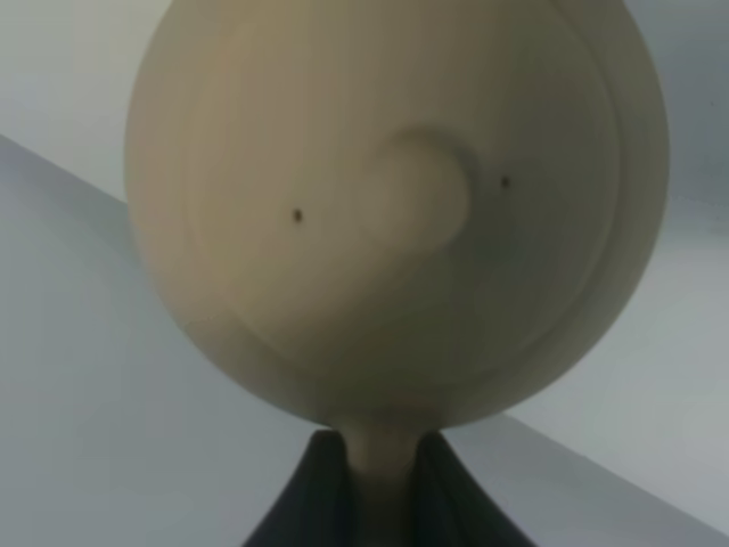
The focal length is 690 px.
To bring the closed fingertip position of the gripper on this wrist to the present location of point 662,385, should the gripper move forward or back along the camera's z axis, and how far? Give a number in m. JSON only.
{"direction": "forward", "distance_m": 0.154}

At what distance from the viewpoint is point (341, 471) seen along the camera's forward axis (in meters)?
0.101

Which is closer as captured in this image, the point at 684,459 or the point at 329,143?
the point at 329,143

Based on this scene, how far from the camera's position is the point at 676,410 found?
28.9cm

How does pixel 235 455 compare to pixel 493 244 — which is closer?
pixel 493 244

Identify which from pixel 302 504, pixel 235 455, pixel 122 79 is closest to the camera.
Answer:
pixel 302 504

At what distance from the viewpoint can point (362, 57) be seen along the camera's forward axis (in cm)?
9.3

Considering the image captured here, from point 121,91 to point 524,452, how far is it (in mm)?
265

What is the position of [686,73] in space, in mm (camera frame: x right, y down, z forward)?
(74, -48, 163)

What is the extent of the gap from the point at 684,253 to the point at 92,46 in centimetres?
22.7

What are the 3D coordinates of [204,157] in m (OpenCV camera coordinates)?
(-0.024, -0.018, 0.101)

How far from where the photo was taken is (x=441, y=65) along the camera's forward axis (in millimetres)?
93

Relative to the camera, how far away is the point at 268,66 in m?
0.097

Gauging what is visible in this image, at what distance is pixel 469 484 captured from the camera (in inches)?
3.85

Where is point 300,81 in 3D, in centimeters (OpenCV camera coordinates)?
(-1.0, -2.7, 9.5)

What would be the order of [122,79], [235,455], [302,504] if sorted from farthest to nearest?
[235,455], [122,79], [302,504]

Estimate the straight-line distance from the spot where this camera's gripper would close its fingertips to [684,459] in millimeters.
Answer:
246

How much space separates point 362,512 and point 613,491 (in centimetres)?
30.0

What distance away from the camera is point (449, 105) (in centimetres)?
9.4

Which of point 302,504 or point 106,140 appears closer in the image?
point 302,504

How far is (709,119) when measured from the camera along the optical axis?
169mm

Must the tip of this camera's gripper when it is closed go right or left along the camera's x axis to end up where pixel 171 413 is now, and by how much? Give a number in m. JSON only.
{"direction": "left", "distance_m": 0.103}

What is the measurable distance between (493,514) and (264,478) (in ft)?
0.922

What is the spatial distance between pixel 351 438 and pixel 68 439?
274 millimetres

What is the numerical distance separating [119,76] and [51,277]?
5.11 inches

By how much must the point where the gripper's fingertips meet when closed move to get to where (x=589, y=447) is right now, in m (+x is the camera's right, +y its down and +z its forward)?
(0.109, 0.057, 0.233)

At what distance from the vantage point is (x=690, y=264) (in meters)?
0.216
